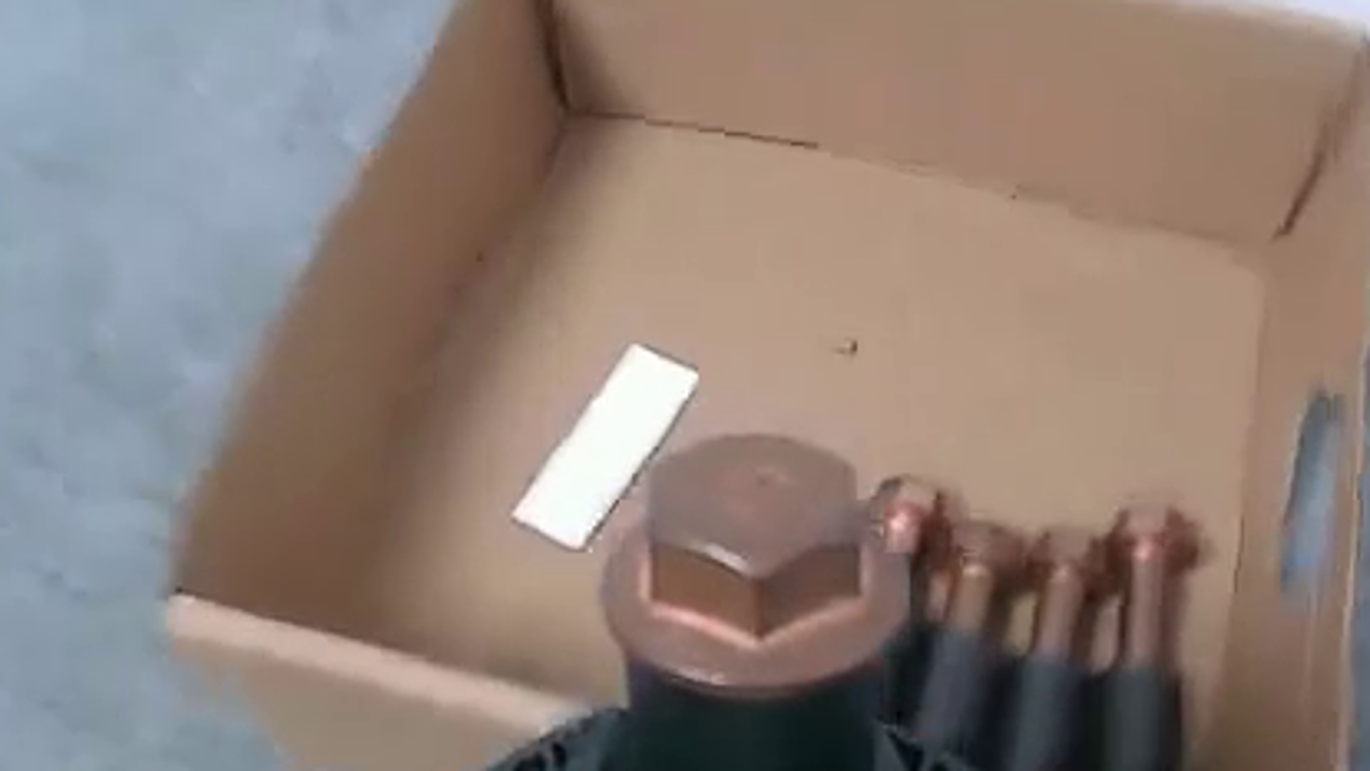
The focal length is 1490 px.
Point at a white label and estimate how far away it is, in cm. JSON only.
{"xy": [610, 445], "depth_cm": 33.2}
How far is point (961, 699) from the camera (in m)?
0.29
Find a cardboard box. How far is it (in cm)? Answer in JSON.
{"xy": [378, 239], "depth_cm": 30.0}
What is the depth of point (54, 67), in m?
0.38
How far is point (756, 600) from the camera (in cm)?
10.2
